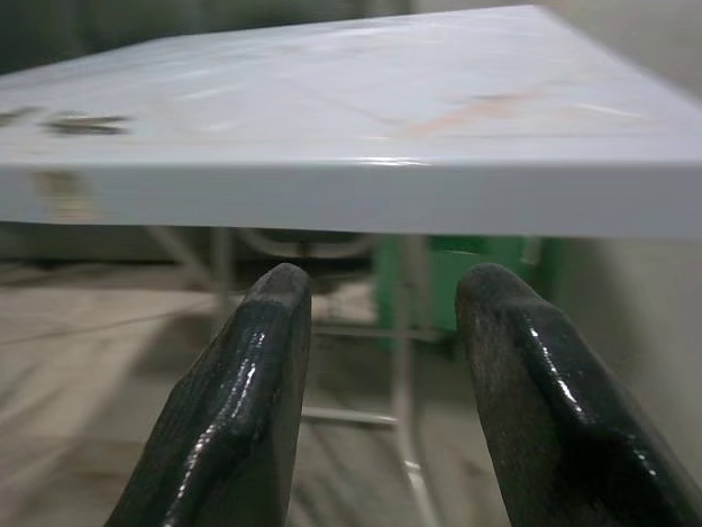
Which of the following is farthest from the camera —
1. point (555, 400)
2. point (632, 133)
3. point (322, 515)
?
point (322, 515)

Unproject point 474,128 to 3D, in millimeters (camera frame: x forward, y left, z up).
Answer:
(269, -73, 80)

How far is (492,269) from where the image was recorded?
0.313 feet

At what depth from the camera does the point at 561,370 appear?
62 millimetres

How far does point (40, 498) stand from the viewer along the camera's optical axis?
893mm

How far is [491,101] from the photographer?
31.4 centimetres

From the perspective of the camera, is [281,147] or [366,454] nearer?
[281,147]

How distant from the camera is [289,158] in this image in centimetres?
24.7

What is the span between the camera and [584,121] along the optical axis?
0.264m

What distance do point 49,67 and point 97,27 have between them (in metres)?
0.472

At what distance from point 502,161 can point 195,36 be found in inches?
31.83

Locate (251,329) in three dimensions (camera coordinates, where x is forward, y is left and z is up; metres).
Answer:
(0.068, 0.015, -0.010)

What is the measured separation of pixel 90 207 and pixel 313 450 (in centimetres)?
75.5

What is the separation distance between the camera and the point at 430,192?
0.238 metres

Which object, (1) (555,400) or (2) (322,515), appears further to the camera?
(2) (322,515)

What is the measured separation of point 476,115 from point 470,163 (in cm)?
7.7

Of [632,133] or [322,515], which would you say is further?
[322,515]

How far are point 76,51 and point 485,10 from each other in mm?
924

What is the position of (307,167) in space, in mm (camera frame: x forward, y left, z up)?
(244, 24, 51)

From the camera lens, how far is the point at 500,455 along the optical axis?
77mm

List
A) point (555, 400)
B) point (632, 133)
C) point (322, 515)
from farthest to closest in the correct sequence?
1. point (322, 515)
2. point (632, 133)
3. point (555, 400)

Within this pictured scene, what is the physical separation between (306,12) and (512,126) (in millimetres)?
768

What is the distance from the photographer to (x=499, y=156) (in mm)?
230
